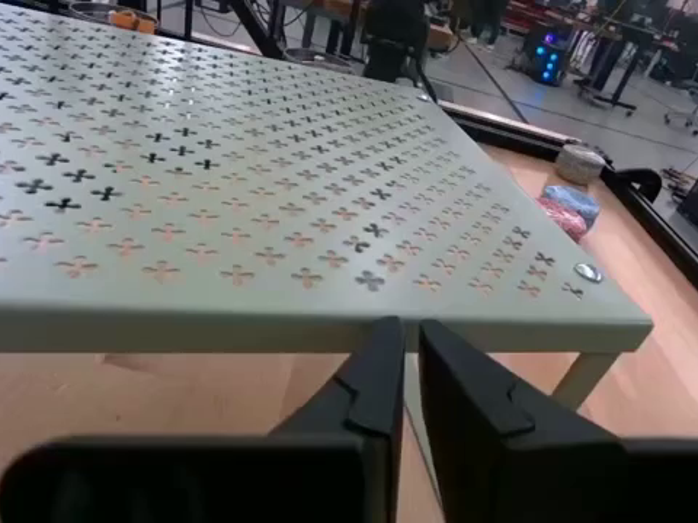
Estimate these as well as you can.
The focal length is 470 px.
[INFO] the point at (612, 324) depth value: 13.3 cm
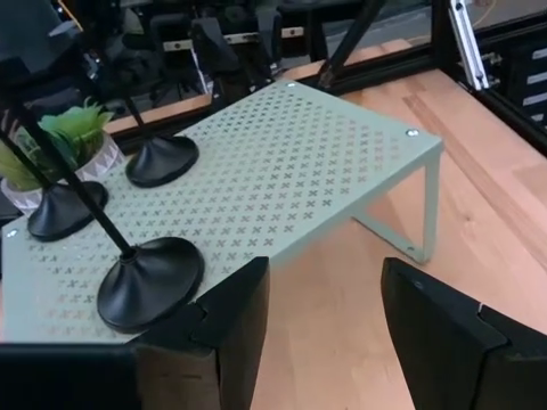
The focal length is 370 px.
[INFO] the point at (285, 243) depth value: 23.4 cm
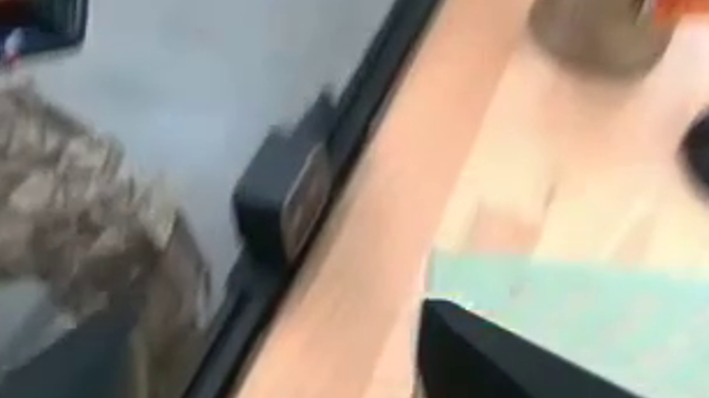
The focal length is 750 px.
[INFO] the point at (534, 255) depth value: 38.8 cm
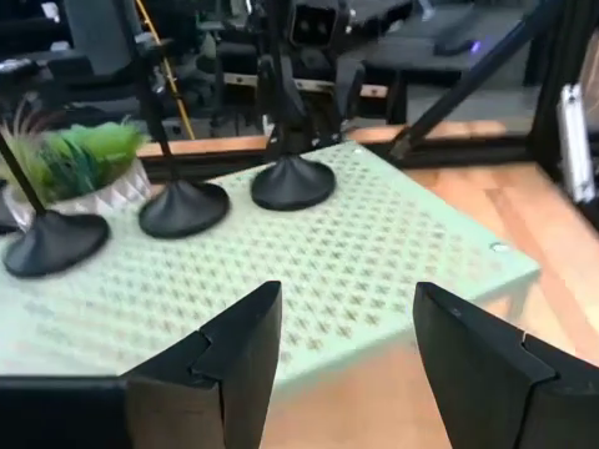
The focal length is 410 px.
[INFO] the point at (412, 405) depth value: 30.7 cm
